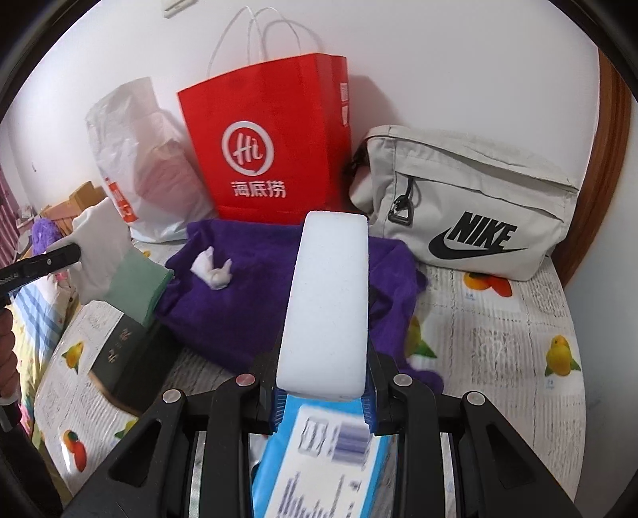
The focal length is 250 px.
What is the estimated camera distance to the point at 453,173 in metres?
0.246

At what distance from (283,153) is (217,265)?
19.6 cm

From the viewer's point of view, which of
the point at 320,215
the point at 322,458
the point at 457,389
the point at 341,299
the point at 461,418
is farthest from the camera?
the point at 457,389

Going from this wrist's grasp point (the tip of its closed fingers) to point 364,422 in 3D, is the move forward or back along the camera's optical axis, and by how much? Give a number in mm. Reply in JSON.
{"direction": "forward", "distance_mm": 23}

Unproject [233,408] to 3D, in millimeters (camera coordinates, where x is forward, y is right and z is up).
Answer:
(62, -27, -42)

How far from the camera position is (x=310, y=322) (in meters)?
0.085

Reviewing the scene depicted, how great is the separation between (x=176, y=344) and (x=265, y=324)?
0.119 meters

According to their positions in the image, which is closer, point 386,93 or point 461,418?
point 461,418

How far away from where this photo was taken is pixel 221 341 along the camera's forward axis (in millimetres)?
267

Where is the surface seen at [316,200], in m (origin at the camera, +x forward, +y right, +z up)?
(0.330, -0.011, 0.097)

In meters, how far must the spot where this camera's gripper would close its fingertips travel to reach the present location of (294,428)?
0.086

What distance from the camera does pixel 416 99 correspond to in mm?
291

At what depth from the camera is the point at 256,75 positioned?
21.8cm

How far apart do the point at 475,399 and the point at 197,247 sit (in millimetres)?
410

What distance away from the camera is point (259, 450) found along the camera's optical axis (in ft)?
0.609

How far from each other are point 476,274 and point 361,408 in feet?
0.870

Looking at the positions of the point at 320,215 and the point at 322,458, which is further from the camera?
the point at 322,458

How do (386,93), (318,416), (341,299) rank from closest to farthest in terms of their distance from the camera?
(341,299) < (318,416) < (386,93)

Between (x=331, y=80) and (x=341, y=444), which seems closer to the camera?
(x=341, y=444)

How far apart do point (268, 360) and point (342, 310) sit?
0.036 metres

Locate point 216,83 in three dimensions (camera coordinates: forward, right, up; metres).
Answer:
(0.231, -0.143, 0.247)

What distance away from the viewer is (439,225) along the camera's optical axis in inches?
10.91

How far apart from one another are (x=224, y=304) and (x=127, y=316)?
0.136 m

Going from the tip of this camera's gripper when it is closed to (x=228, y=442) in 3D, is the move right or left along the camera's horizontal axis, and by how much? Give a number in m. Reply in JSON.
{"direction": "left", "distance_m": 0.026}

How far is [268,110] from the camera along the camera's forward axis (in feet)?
0.817

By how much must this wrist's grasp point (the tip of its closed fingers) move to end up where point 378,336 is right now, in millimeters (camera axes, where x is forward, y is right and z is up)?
(104, 53, -28)

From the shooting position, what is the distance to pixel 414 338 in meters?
0.259
